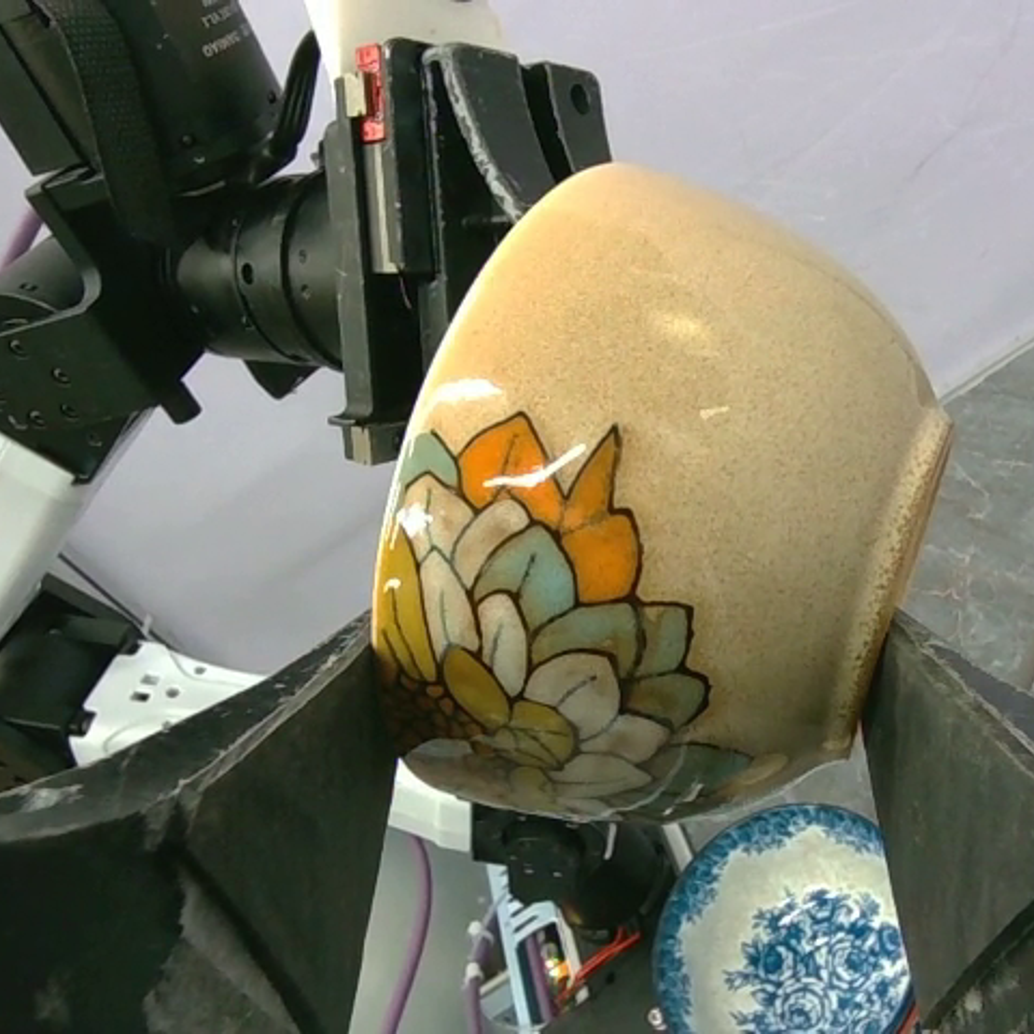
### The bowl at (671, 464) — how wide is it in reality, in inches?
2.6 in

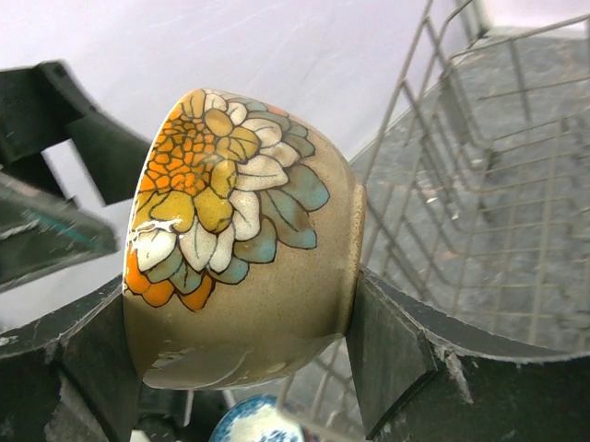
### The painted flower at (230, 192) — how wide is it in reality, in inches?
2.0 in

